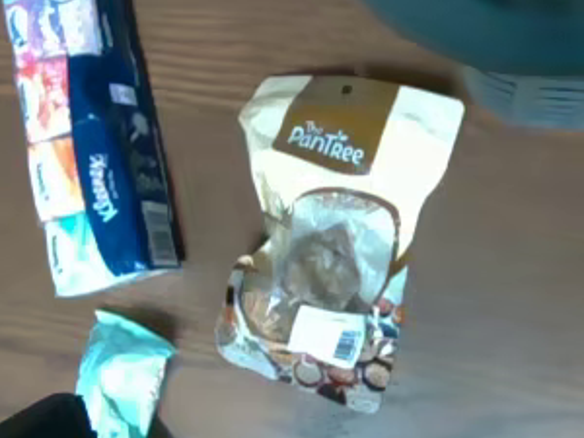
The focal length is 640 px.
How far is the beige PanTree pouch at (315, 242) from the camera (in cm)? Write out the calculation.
Real span ≈ 21.0 cm
Opposite edges: (278, 378), (361, 78)
Apparent span = √((361 - 278)² + (378 - 78)²) = 311 px
Depth = focal length × real span / apparent span = 640 × 21.0 / 311 = 43.2 cm
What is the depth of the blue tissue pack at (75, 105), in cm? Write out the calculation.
Real span ≈ 9.1 cm
Opposite edges: (21, 116), (151, 90)
Apparent span = √((151 - 21)² + (116 - 90)²) = 133 px
Depth = focal length × real span / apparent span = 640 × 9.1 / 133 = 43.8 cm
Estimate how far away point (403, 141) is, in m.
0.402
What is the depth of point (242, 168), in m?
0.470
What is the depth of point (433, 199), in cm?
44.6
